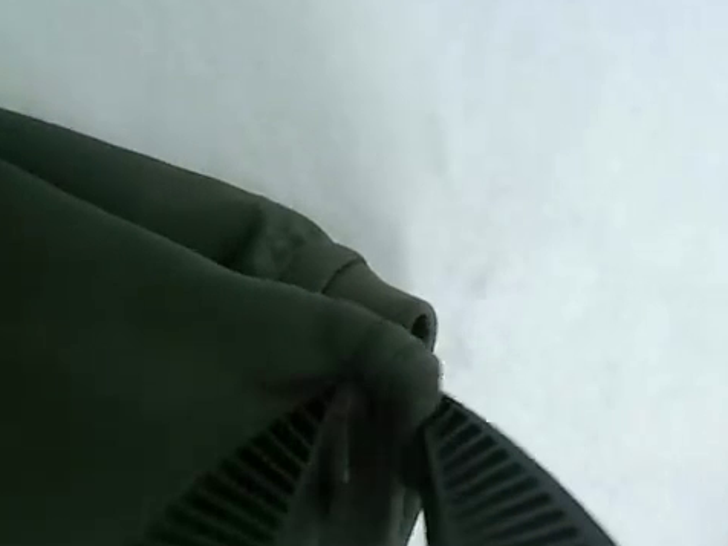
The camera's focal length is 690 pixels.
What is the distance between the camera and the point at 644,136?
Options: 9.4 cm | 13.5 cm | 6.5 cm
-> 13.5 cm
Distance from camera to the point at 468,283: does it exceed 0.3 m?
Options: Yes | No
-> No
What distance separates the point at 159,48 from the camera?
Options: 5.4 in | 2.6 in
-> 5.4 in
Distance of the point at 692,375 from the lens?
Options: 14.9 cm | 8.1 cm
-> 14.9 cm
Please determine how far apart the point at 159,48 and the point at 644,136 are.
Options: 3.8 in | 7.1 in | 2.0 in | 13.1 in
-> 3.8 in
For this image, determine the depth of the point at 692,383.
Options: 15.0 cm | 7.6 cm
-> 15.0 cm
